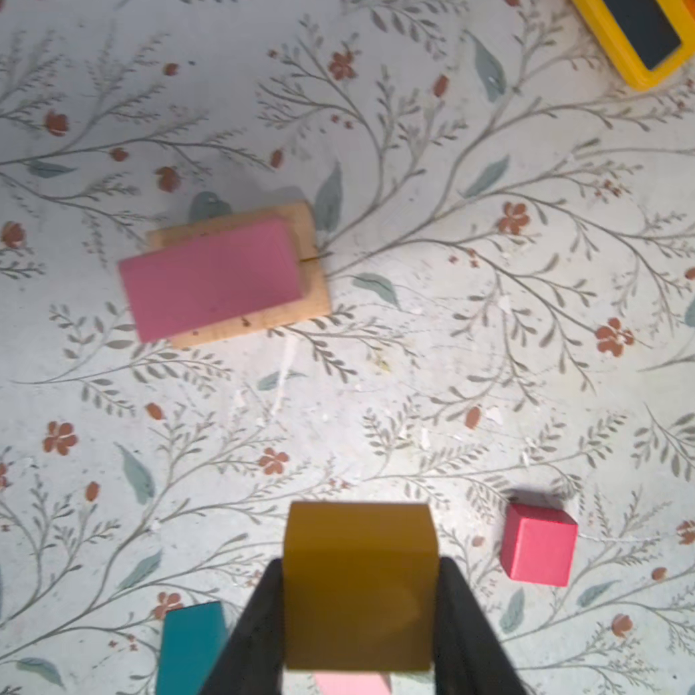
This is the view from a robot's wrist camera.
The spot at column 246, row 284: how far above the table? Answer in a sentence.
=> Its height is 6.0 centimeters.
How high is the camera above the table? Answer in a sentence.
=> The camera is at 22.1 centimeters.
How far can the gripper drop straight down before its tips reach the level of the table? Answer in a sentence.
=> The drop is 13.2 centimeters.
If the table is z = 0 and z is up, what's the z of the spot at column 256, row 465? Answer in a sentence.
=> It's 0.0 centimeters up.
